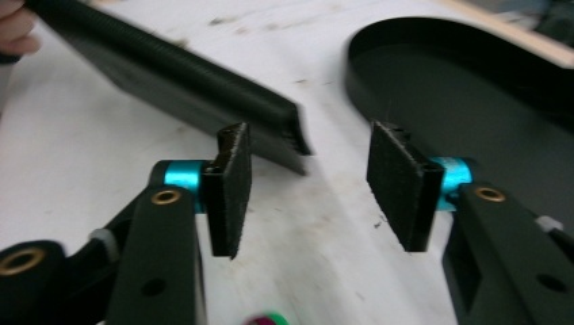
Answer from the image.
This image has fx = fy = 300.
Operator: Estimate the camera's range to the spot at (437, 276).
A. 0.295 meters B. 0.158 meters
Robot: B
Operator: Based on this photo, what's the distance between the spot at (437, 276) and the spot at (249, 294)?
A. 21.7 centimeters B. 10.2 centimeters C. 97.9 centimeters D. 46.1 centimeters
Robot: B
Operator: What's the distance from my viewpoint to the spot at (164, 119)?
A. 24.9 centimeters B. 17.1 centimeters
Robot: A
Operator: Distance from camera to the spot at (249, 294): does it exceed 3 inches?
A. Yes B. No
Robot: A
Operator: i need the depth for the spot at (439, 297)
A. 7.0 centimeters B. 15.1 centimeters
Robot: B
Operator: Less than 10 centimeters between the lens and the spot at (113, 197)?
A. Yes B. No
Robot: B
